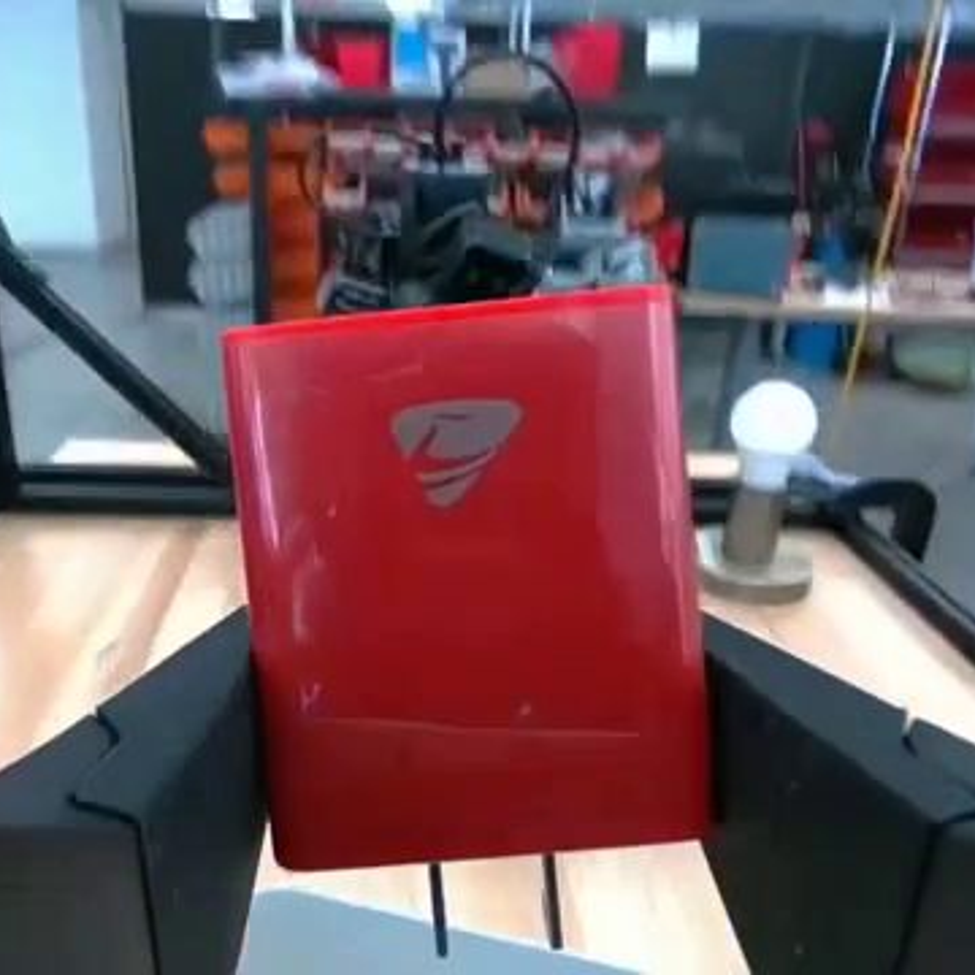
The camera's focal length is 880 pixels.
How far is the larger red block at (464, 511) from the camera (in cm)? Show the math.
Real size: about 5.2 cm
Edges: (446, 309), (495, 853)
Apparent size = sqrt((495 - 446)^2 + (853 - 309)^2) = 546 px
Distance = focal length * real size / apparent size = 880 * 5.2 / 546 = 8.4 cm
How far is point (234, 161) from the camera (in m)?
2.460
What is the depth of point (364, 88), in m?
2.133
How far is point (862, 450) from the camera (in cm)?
323.2
